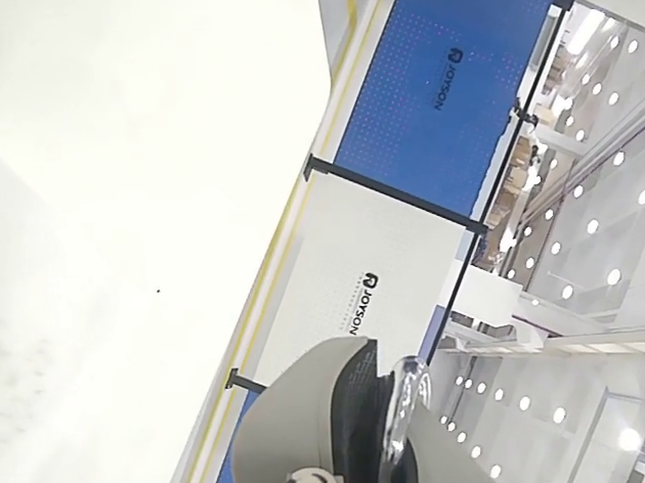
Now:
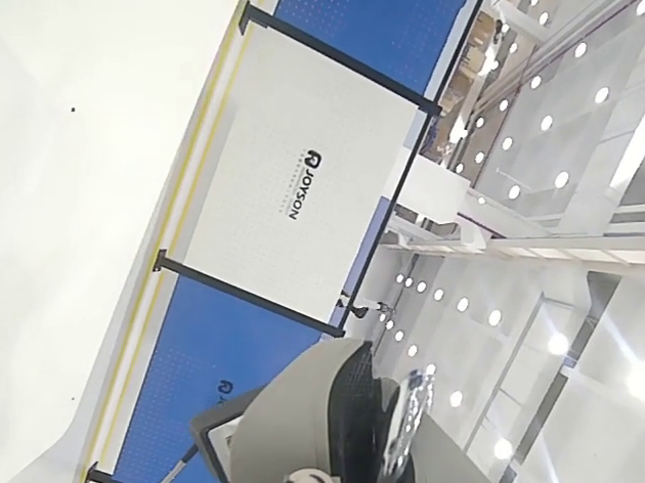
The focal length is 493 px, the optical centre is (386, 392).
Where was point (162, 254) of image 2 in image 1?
[234, 372]
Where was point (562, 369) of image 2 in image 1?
[637, 466]
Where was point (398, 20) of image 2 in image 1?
[443, 156]
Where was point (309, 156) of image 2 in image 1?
[367, 278]
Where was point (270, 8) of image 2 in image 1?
[330, 158]
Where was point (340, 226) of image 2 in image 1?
[398, 338]
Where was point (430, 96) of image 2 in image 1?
[477, 216]
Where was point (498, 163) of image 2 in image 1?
[548, 266]
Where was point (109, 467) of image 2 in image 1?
out of view
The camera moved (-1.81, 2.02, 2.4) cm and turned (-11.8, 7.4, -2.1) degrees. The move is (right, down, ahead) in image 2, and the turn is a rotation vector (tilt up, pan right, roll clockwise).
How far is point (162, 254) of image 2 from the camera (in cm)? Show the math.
Match in image 1: (234, 372)
Lens distortion: small
Corrected for the turn = (234, 372) rotated by (11.8, -7.4, 2.1) degrees = (157, 257)
Disparity in x = 157 - 162 = -5 px, too small to triangulate
Estimated depth ≈ 293.2 cm
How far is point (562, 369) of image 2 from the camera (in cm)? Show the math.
Match in image 1: (637, 466)
Lens distortion: small
Corrected for the turn = (637, 466) rotated by (11.8, -7.4, 2.1) degrees = (558, 370)
Disparity in x = 558 - 562 = -4 px, too small to triangulate
Estimated depth ≈ 515.7 cm
